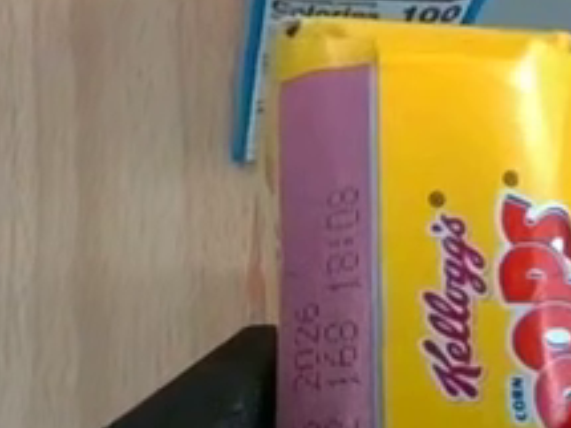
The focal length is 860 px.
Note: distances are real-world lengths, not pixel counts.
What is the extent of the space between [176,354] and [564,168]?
0.14 m

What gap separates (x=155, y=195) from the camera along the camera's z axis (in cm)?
22.1

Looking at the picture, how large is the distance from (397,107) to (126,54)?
0.15m

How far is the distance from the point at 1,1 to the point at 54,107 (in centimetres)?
3.3

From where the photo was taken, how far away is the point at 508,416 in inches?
3.31

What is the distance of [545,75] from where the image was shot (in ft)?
0.31

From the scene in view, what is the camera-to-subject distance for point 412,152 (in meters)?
0.09

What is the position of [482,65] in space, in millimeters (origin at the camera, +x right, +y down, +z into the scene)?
(22, -16, 94)

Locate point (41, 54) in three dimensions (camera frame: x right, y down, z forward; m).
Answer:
(-0.062, -0.041, 0.231)

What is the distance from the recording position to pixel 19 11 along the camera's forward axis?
0.23 metres

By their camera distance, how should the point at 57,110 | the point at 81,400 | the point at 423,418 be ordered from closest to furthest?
the point at 423,418
the point at 81,400
the point at 57,110

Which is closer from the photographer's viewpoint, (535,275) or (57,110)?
(535,275)

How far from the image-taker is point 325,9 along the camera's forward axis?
0.15 metres

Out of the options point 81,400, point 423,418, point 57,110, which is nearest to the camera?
point 423,418

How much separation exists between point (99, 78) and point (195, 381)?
156 mm

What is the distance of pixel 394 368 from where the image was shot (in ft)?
0.28

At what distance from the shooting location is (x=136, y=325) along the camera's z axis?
21.1 cm

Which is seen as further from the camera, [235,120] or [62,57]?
[62,57]

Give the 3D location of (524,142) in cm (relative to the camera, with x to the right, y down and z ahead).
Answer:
(2.6, -0.8, 9.2)

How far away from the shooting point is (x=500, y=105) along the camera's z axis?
0.09 meters

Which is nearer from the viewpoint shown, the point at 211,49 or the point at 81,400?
the point at 81,400

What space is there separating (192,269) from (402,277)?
0.435ft
